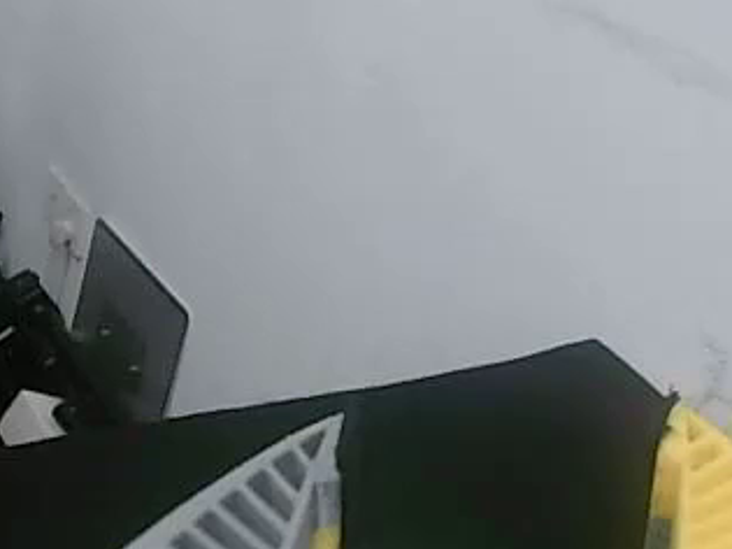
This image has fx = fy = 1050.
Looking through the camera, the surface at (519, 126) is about 895 millimeters away.
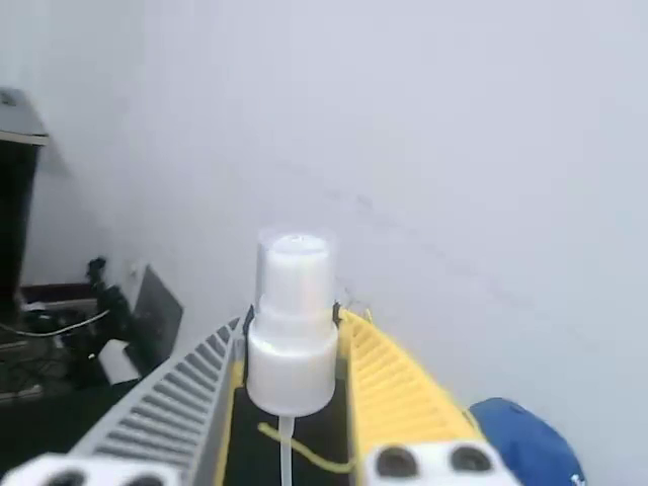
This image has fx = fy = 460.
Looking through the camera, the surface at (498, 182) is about 407 millimeters away.
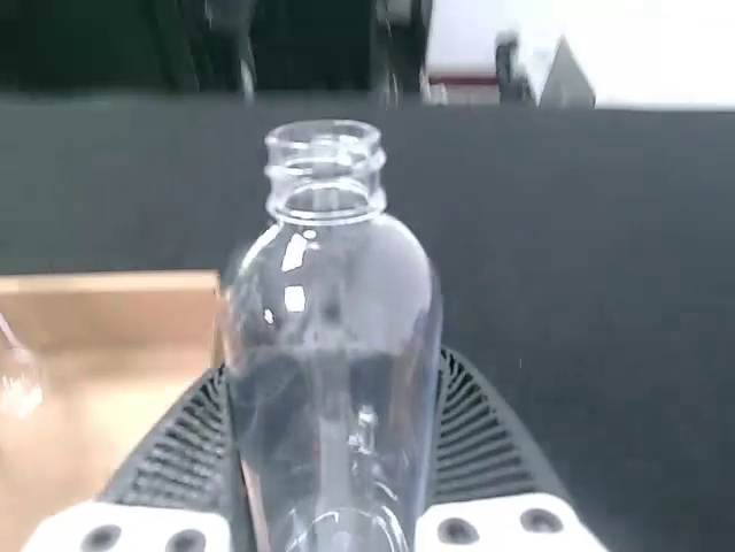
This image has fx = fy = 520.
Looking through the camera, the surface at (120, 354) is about 276 millimeters away.
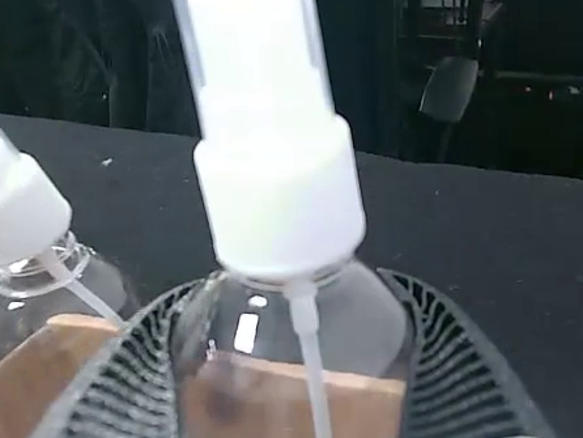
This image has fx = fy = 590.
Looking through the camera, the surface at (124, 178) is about 374 millimeters away.
